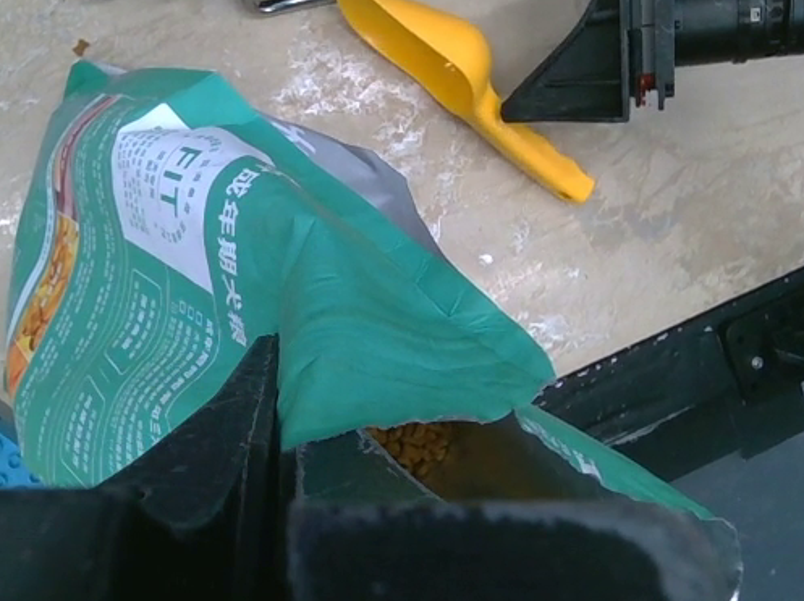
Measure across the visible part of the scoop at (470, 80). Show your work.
Actual size ≈ 4.9 cm
Edge pixels: (446, 109), (491, 56)
Apparent size = √((491 − 446)² + (109 − 56)²) = 70 px
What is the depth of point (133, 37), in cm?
45.4
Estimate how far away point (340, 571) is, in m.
0.031
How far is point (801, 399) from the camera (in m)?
0.550
